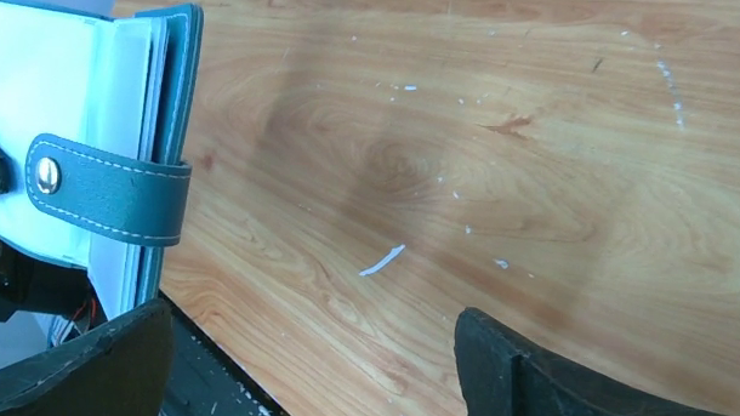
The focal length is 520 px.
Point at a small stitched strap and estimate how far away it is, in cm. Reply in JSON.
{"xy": [118, 197], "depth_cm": 18.1}
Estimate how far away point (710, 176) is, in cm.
20.5
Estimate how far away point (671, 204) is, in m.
0.21
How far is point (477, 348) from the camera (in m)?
0.12
